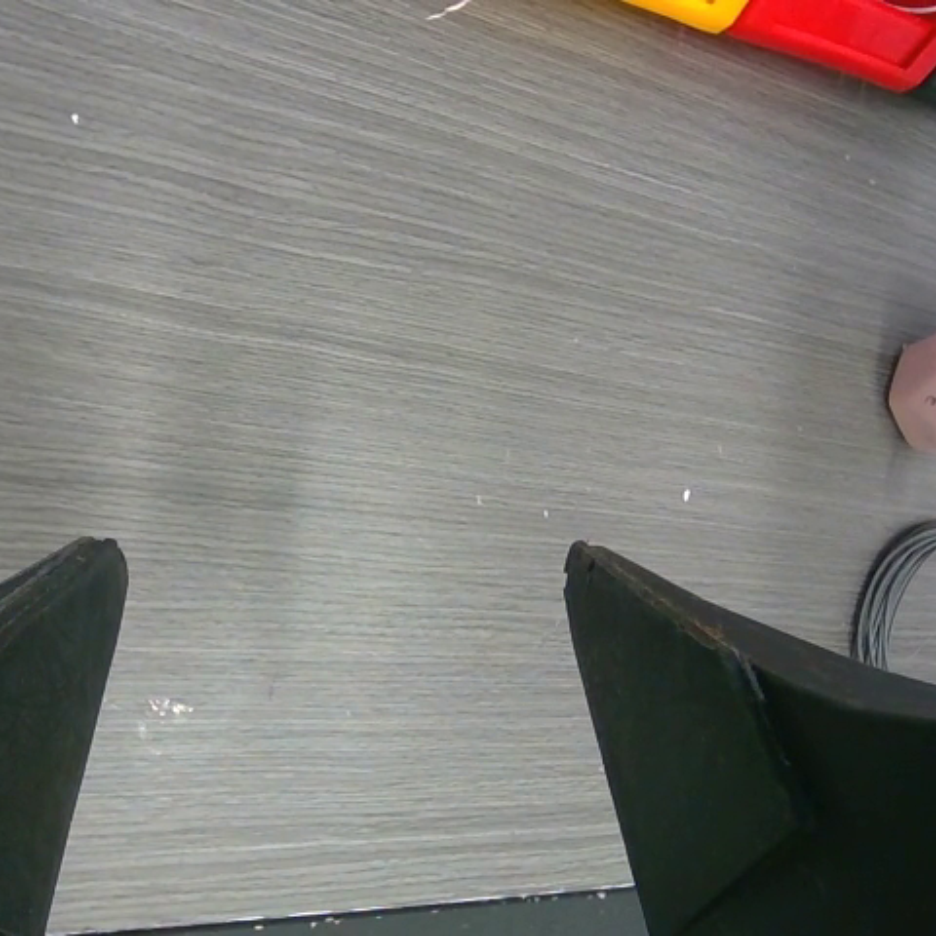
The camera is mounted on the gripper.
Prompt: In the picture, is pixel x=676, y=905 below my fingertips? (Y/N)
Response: Y.

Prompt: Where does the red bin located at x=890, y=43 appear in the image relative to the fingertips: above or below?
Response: The red bin located at x=890, y=43 appears above the fingertips in the image.

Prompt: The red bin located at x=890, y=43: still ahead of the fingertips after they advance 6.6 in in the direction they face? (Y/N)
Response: Y.

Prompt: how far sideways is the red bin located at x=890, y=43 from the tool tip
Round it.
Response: 10 in right, roughly.

